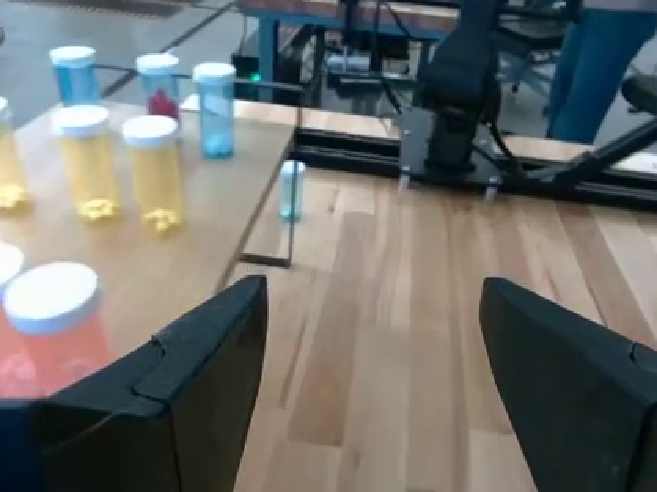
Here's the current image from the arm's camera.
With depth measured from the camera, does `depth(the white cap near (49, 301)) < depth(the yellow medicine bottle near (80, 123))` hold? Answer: yes
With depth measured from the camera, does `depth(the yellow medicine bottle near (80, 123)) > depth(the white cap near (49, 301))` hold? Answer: yes
